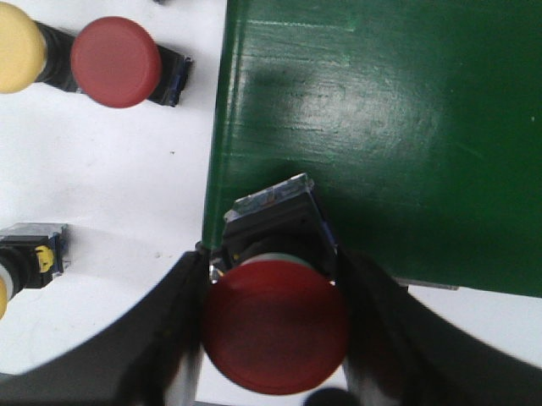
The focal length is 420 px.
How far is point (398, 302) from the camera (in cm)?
9.1
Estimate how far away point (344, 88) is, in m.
0.188
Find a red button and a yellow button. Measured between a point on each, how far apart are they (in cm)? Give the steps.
Red button: at (115, 57), depth ≈ 18.0 cm
Yellow button: at (23, 51), depth ≈ 18.1 cm
Gap across the image ≈ 4.0 cm
Depth gap = 18.1 - 18.0 = 0.1 cm
Straight-line distance = √(gap across the image² + depth gap²) = √(4.0² + 0.1²) = 4.0 cm
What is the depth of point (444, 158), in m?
0.193
